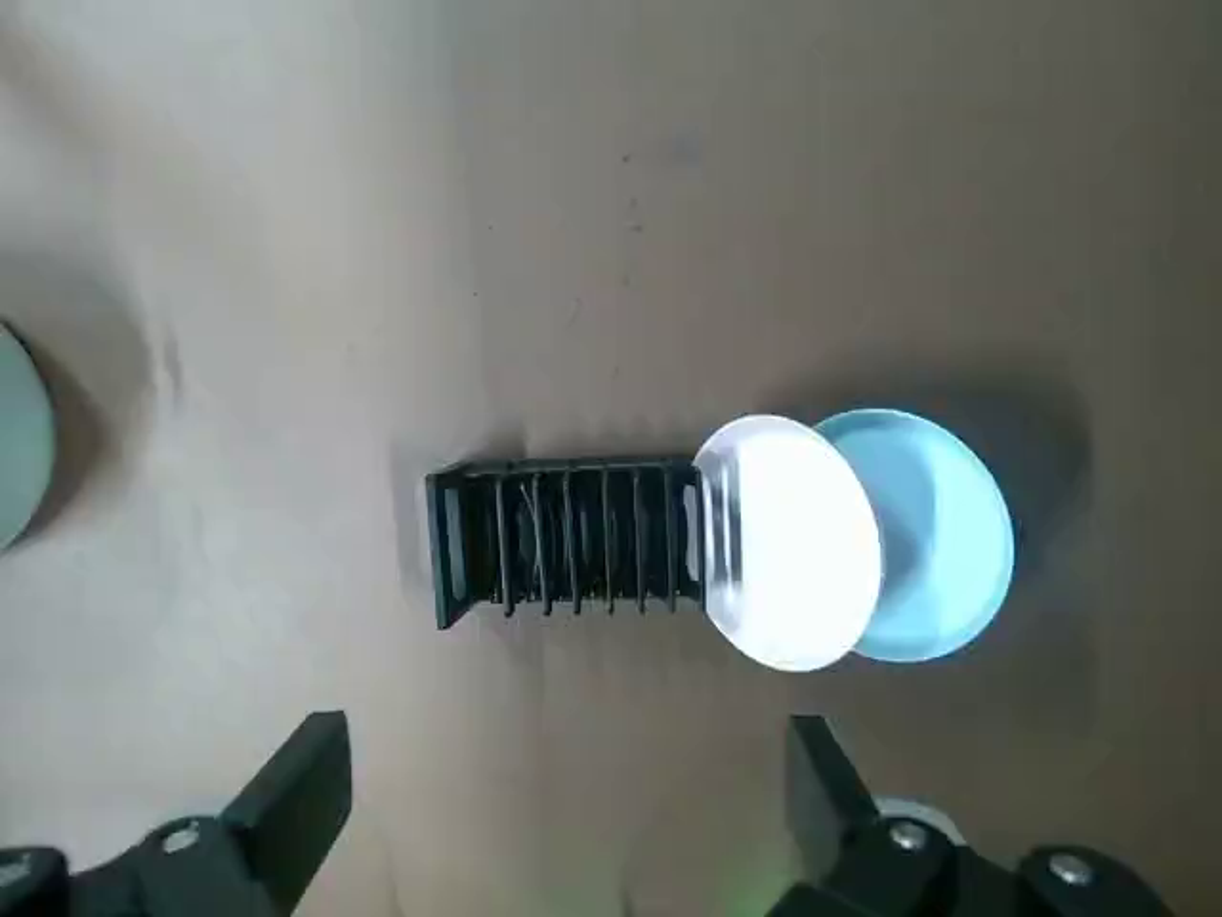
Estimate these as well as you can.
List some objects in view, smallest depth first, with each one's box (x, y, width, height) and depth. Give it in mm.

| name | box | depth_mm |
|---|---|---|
| light blue plate | [815, 409, 201, 254] | 524 |
| white plate | [695, 415, 187, 257] | 551 |
| black dish rack | [426, 458, 279, 171] | 586 |
| light blue plate | [0, 323, 55, 225] | 609 |

